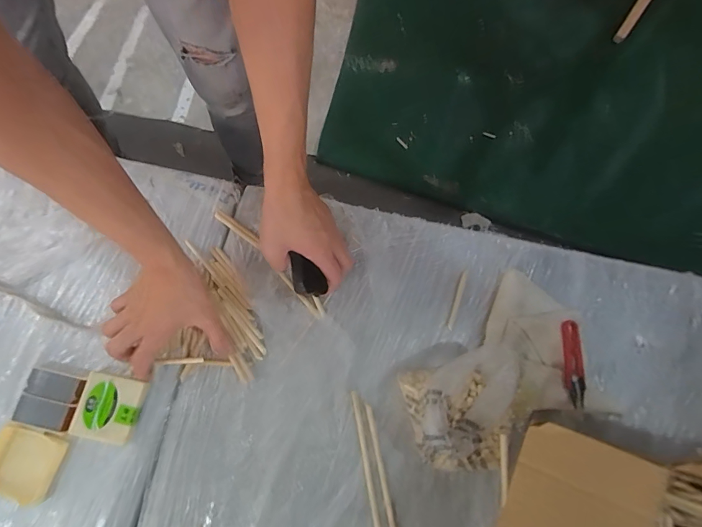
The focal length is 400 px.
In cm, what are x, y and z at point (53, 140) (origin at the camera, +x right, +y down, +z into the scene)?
(-22.4, -9.3, 30.1)

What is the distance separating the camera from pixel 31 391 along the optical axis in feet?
1.603

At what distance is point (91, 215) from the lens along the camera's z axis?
34.9 cm

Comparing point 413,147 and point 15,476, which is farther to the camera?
point 413,147

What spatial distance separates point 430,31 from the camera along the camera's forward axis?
50.66 inches

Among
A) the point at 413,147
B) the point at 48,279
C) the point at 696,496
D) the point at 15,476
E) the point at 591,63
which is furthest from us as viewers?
the point at 591,63

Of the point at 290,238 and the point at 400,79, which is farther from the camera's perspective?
the point at 400,79

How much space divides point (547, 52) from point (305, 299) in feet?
4.379

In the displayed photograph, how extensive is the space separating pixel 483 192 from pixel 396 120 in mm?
338

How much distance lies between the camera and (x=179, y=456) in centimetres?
47.6

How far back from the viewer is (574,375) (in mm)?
487

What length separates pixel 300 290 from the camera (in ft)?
1.546

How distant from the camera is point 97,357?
0.520 m

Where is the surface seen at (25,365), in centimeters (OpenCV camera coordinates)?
(-41.2, 12.8, 50.5)

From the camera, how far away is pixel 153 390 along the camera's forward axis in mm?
499

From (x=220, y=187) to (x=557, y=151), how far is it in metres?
1.042

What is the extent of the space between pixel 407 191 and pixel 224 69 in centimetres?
65.6

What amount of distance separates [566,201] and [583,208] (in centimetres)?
5.6

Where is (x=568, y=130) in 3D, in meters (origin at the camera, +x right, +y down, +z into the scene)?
(0.655, -0.399, 1.202)

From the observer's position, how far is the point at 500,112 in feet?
4.036

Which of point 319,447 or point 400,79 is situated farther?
point 400,79

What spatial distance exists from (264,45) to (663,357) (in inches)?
23.69

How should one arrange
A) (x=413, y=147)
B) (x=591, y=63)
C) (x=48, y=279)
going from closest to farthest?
(x=48, y=279)
(x=413, y=147)
(x=591, y=63)
